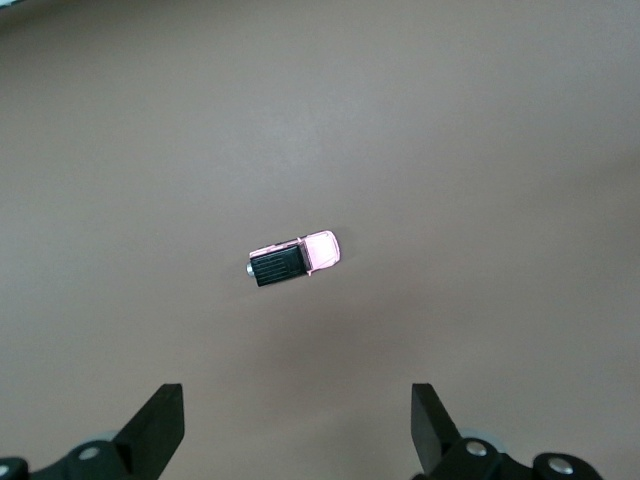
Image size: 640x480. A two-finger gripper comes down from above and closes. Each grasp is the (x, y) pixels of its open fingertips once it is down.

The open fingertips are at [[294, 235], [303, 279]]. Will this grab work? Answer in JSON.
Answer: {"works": true}

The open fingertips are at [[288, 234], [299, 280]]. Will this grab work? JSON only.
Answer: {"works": true}

